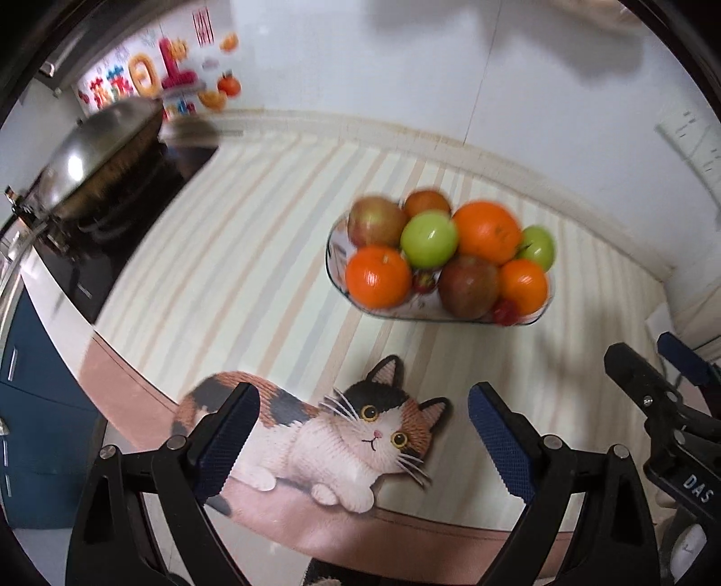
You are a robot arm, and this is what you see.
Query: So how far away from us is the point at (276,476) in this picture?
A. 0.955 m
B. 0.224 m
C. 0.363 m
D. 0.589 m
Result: B
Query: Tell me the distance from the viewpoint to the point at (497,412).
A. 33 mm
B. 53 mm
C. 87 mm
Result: C
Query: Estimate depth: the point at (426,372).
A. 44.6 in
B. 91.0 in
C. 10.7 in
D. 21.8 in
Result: C
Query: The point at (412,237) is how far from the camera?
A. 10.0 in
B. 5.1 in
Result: A
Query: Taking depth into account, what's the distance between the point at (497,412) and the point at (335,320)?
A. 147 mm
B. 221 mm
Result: B
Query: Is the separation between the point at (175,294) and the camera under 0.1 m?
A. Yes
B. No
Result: B
